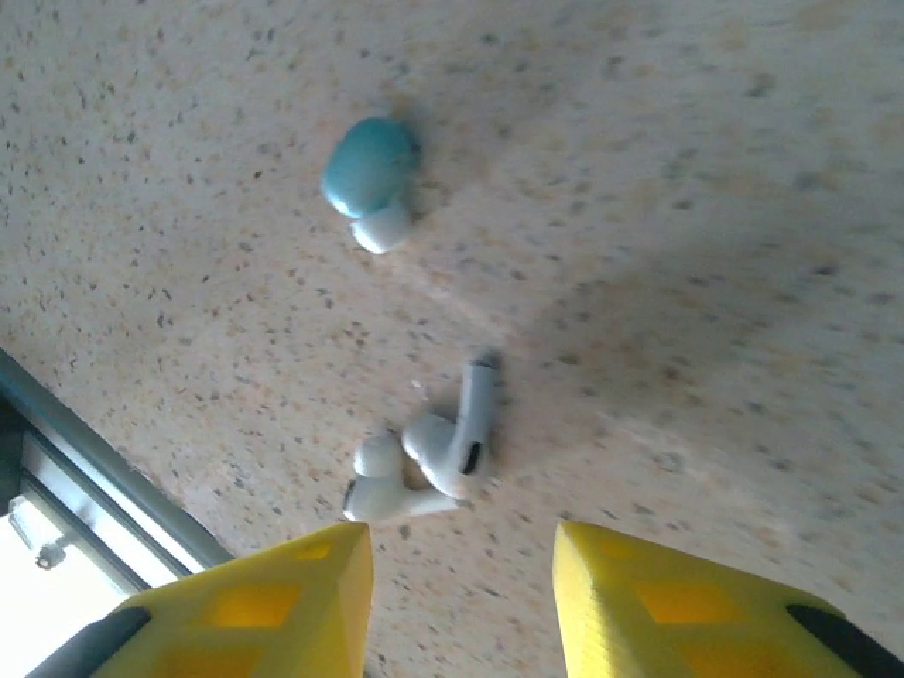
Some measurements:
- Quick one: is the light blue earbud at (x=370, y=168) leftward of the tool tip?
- yep
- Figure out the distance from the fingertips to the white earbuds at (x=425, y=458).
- 1.4 in
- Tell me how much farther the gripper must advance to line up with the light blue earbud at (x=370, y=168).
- 1.9 in
